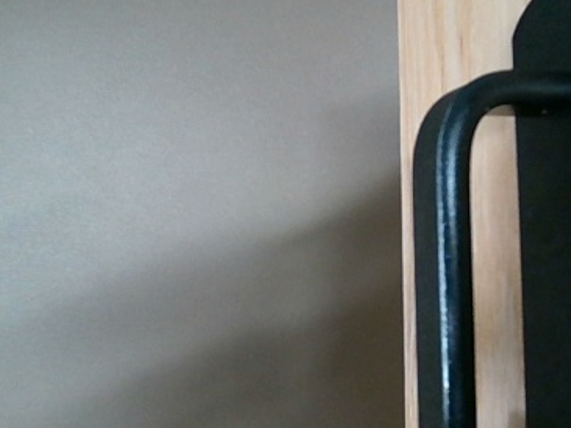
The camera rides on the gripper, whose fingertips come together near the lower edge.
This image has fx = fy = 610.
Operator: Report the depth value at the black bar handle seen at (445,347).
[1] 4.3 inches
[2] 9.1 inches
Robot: 1
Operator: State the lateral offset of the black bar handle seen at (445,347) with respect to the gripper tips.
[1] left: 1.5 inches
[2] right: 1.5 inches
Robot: 2
